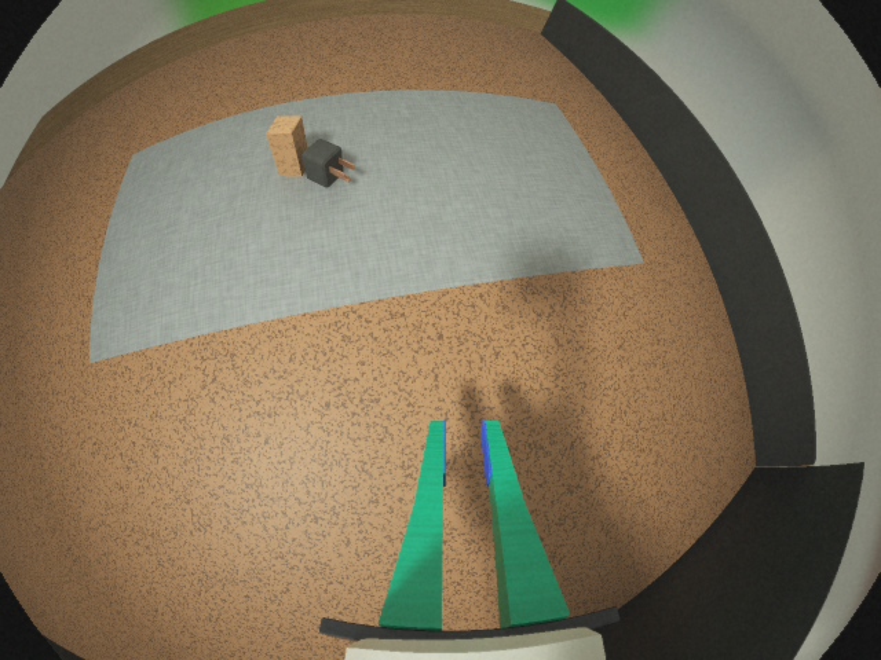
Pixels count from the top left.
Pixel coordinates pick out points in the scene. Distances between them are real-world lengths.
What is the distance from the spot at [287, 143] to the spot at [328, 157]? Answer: ~0.040 m
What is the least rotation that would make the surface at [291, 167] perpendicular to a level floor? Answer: ~0°
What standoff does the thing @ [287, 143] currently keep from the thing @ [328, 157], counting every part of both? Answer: ~0.006 m
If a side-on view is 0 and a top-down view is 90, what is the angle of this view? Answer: ~72°
